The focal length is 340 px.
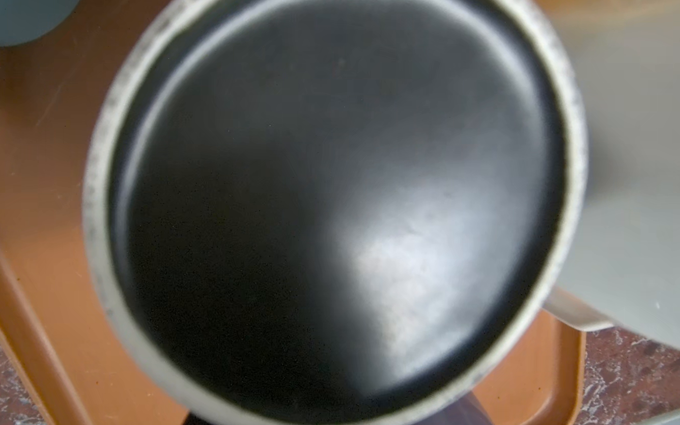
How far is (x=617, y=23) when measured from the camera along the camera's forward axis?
75 mm

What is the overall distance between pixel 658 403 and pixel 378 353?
305mm

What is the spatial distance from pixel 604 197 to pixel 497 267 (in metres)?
0.02

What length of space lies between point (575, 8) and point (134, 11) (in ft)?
0.43

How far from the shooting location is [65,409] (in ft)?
0.49

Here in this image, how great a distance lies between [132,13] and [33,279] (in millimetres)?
113

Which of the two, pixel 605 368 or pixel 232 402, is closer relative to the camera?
pixel 232 402

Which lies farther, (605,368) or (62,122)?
(605,368)

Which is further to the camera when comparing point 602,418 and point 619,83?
point 602,418

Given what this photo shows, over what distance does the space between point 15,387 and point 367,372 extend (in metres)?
0.19

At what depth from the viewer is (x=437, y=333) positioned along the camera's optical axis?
0.228 feet

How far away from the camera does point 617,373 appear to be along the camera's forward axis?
0.26 m

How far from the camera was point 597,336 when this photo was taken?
241mm

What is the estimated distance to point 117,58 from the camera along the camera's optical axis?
0.11m

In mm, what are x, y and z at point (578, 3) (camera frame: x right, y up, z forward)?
(54, 46, 88)

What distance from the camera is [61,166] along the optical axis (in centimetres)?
11.9

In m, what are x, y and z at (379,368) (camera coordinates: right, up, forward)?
(0.007, -0.027, 0.069)

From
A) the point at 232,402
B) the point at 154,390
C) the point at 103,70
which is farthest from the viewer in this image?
the point at 154,390

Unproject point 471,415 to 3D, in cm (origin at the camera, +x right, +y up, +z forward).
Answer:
(4.4, -6.7, 13.7)

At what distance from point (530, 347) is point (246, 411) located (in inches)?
8.08

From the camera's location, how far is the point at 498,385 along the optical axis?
228 mm

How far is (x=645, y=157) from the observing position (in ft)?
0.22

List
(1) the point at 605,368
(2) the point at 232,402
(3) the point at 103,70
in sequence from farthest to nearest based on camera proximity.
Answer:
(1) the point at 605,368, (3) the point at 103,70, (2) the point at 232,402
